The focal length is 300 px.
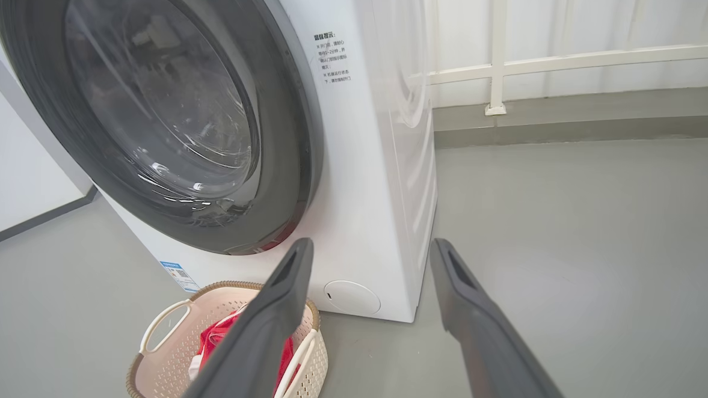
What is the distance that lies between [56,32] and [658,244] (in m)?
1.118

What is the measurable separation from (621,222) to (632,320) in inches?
11.38

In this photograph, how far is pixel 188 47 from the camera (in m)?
0.385

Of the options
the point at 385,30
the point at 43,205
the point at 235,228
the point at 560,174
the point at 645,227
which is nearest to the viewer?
the point at 385,30

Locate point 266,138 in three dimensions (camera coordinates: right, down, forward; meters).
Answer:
(-0.106, -0.072, 0.365)

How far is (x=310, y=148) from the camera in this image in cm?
34.9

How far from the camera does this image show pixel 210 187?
0.499 metres

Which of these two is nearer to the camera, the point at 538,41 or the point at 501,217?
the point at 501,217

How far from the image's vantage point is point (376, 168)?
0.372 m

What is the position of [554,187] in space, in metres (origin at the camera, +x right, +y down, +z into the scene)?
(0.584, -0.033, 0.842)

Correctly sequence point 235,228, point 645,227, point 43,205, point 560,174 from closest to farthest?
point 235,228 → point 645,227 → point 560,174 → point 43,205

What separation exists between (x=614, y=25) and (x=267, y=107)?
1.232 metres

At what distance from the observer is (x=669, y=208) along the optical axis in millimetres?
669

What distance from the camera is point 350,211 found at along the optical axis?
423 mm

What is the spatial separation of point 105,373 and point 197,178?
20.90 inches

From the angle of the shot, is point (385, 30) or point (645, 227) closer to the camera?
point (385, 30)

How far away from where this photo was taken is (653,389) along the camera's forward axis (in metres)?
0.381

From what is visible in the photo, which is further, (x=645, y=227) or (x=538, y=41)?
(x=538, y=41)

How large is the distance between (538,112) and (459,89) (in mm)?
313

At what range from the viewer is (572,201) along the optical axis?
0.775 metres

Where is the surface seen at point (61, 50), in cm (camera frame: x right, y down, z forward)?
(-40.5, -20.6, 41.3)

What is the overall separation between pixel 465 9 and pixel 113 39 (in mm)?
1065

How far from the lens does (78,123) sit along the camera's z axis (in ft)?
1.571
